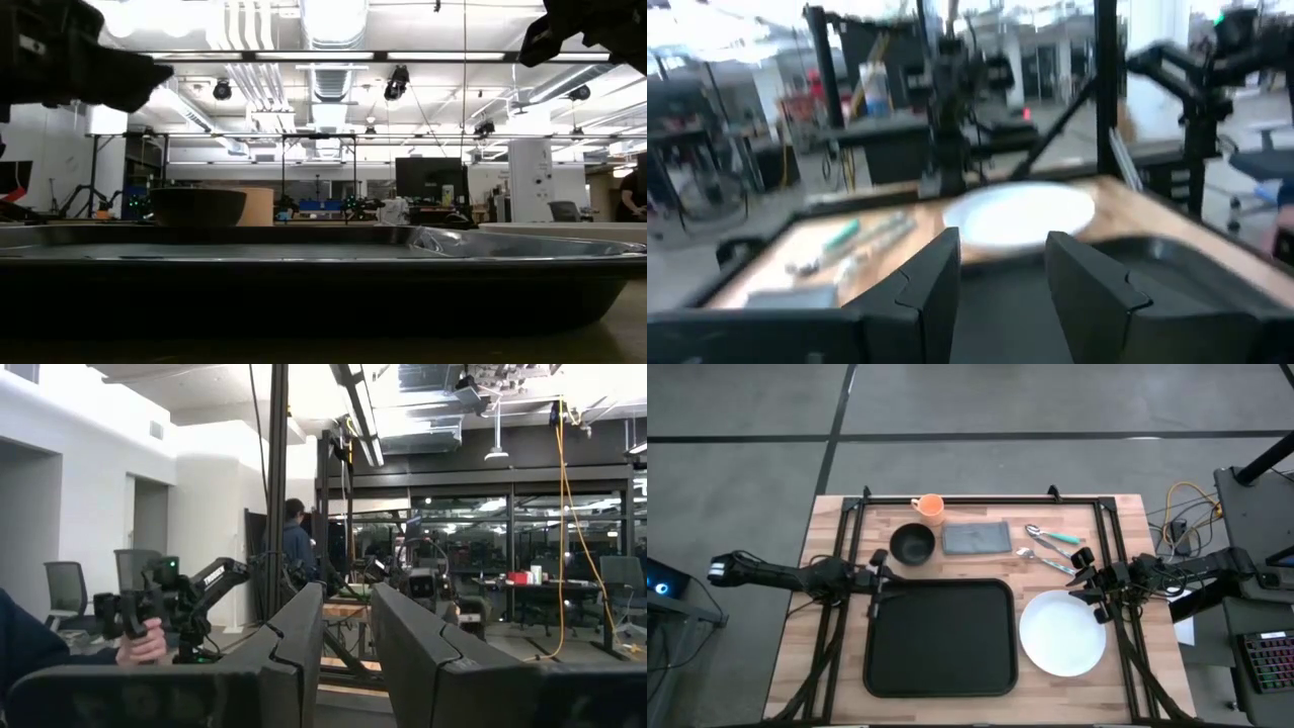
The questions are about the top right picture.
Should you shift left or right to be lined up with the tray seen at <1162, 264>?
Right
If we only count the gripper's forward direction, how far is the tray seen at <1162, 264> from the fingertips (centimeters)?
24.9 cm
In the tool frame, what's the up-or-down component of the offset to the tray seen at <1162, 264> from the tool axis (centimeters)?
17.5 cm down
